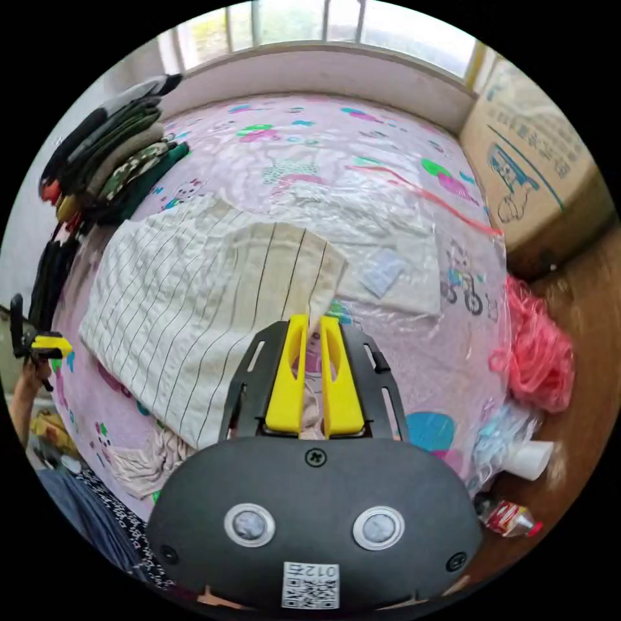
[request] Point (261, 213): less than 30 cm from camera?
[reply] nope
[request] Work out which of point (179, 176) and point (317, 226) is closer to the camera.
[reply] point (317, 226)
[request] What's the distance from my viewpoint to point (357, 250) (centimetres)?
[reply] 37.7
